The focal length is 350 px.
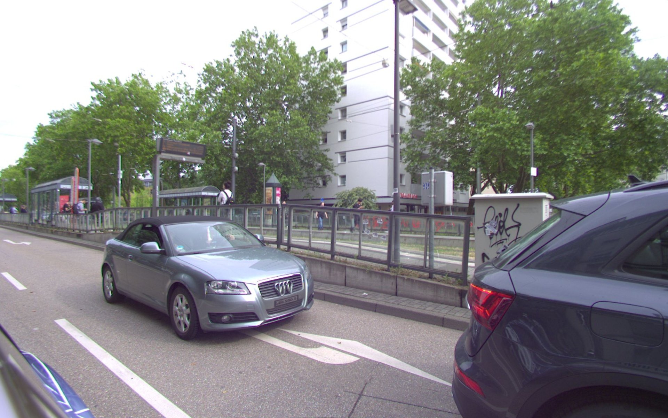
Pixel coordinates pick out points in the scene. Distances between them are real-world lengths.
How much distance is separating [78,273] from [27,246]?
10.7 m

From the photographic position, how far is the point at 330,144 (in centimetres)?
4499

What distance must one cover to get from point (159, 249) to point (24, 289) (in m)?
4.69

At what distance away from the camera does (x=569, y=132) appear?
28916 mm

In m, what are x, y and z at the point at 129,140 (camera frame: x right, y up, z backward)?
(-23.73, 7.81, -41.30)

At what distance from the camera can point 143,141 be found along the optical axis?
1655 inches

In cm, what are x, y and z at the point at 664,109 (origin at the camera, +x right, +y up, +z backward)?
(2837, 803, -2937)

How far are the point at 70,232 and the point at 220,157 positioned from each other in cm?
2134

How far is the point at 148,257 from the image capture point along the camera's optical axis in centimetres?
464

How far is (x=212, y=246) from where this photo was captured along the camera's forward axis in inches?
207

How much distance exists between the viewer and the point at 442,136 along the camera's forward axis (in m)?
32.8

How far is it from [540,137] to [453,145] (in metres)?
12.8

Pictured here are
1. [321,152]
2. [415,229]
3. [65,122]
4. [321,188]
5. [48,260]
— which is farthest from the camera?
[65,122]

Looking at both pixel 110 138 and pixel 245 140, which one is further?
pixel 110 138

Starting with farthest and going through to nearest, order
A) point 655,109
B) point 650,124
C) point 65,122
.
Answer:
point 65,122, point 655,109, point 650,124

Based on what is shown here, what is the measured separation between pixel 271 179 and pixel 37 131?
134ft

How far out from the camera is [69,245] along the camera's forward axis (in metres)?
16.0

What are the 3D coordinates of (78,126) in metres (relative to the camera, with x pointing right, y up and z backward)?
(-34.38, 10.85, -47.63)

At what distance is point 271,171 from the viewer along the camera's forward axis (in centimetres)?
3636

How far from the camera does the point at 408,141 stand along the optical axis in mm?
34858

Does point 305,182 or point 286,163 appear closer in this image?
point 286,163

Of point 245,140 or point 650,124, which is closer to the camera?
point 650,124

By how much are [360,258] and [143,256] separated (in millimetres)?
3276
